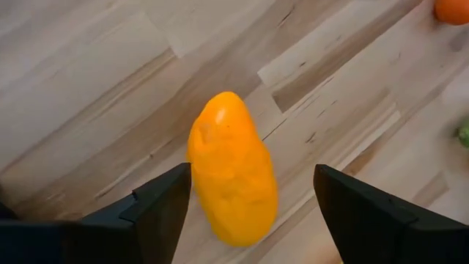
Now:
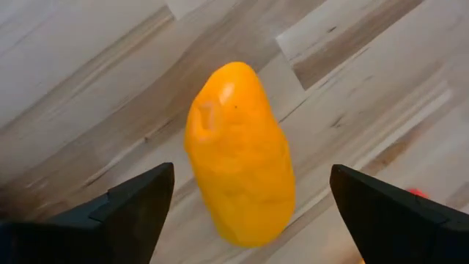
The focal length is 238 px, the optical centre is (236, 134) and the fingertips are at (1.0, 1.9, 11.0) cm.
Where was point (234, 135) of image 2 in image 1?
[227, 148]
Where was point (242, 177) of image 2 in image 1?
[234, 182]
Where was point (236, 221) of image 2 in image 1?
[231, 219]
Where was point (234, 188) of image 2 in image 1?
[229, 191]
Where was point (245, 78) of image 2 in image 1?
[234, 104]
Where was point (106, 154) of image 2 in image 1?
[117, 169]
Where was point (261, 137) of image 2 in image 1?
[248, 149]
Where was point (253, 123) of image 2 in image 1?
[241, 138]
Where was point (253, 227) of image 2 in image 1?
[245, 225]
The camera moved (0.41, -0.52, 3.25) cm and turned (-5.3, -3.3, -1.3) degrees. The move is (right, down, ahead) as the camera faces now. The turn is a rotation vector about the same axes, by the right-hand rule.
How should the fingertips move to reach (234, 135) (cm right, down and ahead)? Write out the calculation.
Match in image 1: (227, 148)
Lens distortion: small
Without the rotation = (227, 148) rotated by (5.3, 3.3, 1.3) degrees = (241, 126)
Disparity in y = 126 - 135 = -9 px, too small to triangulate
Estimated depth ≈ 12.0 cm
Right of the camera = (x - centre x) · depth / focal length = (234 - 236) · 12.0 / 238 = -0.1 cm
Down from the camera = (y - centre y) · depth / focal length = (135 - 134) · 12.0 / 238 = 0.1 cm
Offset = (right, down, depth) - fingertips = (-0.1, 0.1, 12.0) - (1.0, 1.9, 11.0) = (-1.1, -1.8, 1.0) cm
Would closing now pinch that exact spot? no
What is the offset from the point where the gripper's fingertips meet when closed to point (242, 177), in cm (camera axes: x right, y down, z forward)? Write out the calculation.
Match in image 1: (234, 182)
Lens distortion: small
Without the rotation = (234, 182) rotated by (5.3, 3.3, 1.3) degrees = (247, 160)
Disparity in y = 160 - 177 = -17 px
Pixels from centre = 160 - 134 = 26 px
Depth = (focal length · move down - pixels from centre · move ahead) / disparity = (238 · (-0.52) - 26 · 3.25) / (-17) = (-123.76 - 84.5) / (-17) = -208.26 / (-17) = 12.3 cm
Right of the camera = (x - centre x) · depth / focal length = (242 - 236) · 12.3 / 238 = 0.3 cm
Down from the camera = (y - centre y) · depth / focal length = (177 - 134) · 12.3 / 238 = 2.2 cm
Offset = (right, down, depth) - fingertips = (0.3, 2.2, 12.3) - (1.0, 1.9, 11.0) = (-0.7, 0.3, 1.3) cm
Would closing now pinch that exact spot? maybe
